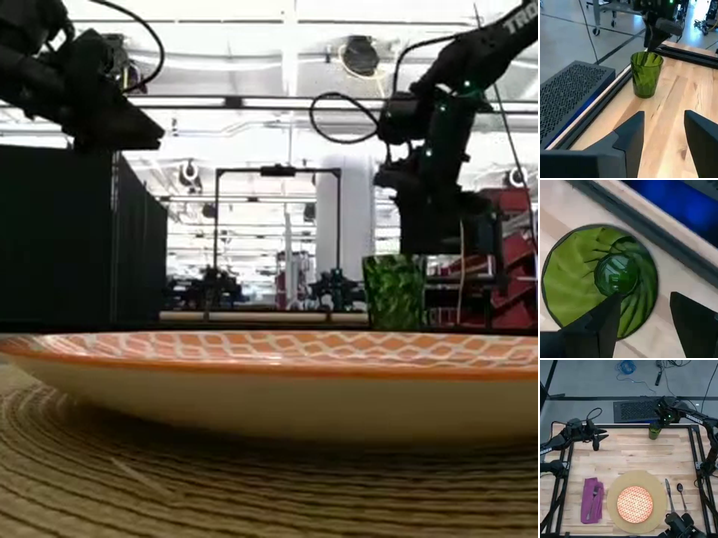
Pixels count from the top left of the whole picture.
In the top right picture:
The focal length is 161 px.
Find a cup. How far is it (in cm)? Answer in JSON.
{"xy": [645, 74], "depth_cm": 43.1}
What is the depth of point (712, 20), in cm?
359.0
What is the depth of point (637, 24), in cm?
341.5
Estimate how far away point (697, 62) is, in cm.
67.8
